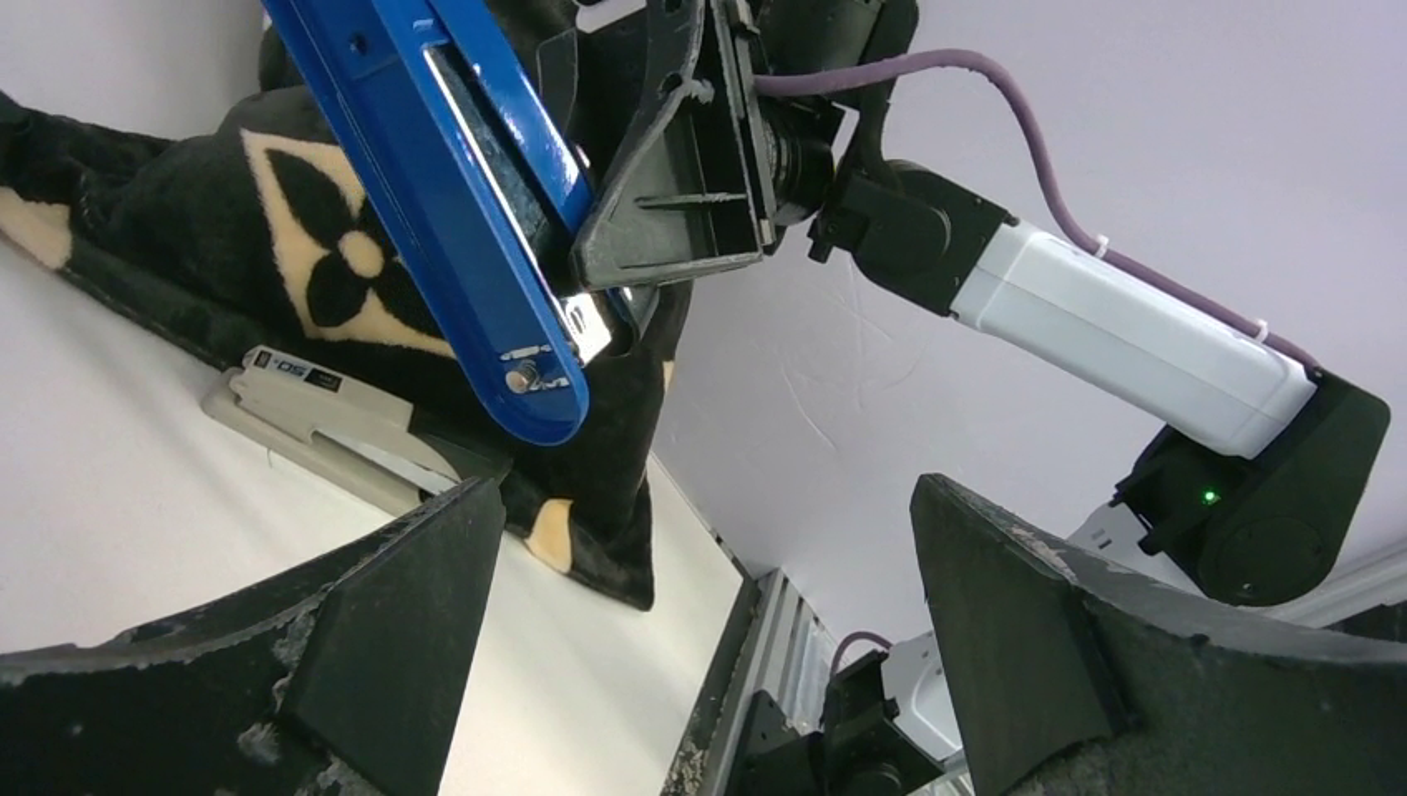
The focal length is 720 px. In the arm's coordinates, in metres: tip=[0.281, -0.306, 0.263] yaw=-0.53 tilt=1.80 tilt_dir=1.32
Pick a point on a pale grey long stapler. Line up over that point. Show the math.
Pale grey long stapler: pixel (322, 423)
Going straight down, the gripper lands: below the image
Offset right in the image ≈ -0.053 m
Offset up in the image ≈ 0.200 m
Image right, in the arm's axes = (cos(yaw), sin(yaw)) = (cos(-0.53), sin(-0.53)) = (0.863, -0.506)
Image up, in the arm's axes = (-sin(yaw), cos(yaw)) = (0.506, 0.863)
Move = offset right × image right + offset up × image up = -0.053 × (0.863, -0.506) + 0.200 × (0.506, 0.863) = (0.055, 0.199) m
Goal = tip + move = (0.281, -0.306) + (0.055, 0.199) = (0.336, -0.107) m
Distance to move = √(0.055² + 0.199²) = 0.206 m
Lined up before moving (within 0.02 m)? 0.206 ≥ 0.02, so no
